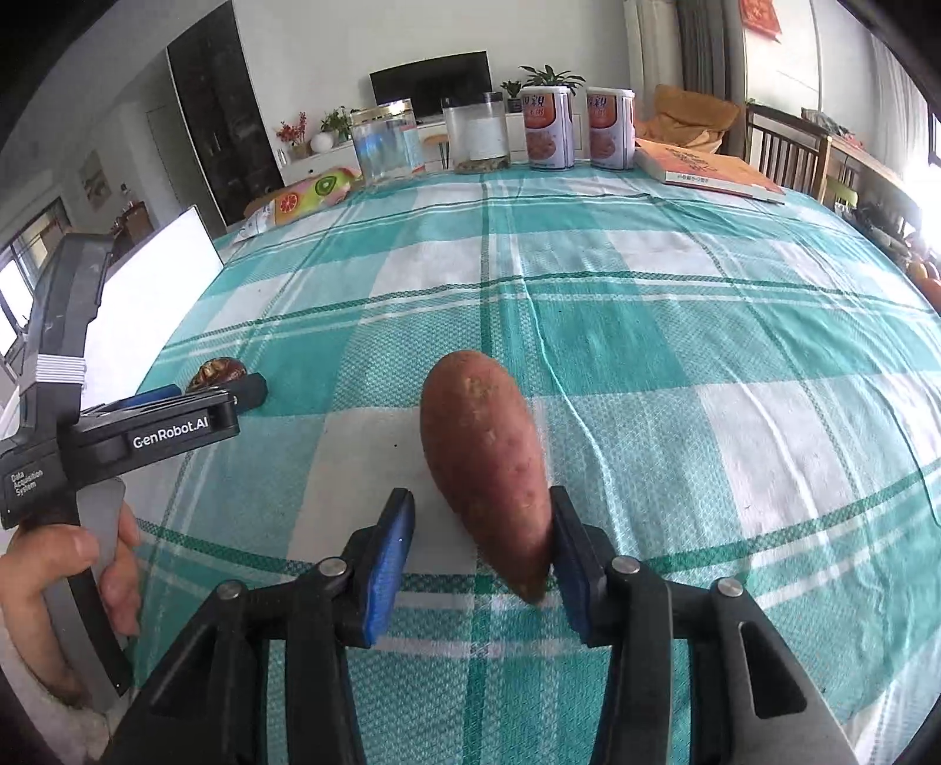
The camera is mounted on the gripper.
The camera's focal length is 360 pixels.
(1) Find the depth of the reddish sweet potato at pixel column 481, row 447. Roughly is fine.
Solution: 10 centimetres.
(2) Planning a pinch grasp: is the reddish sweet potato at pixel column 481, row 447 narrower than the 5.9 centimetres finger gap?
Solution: Yes.
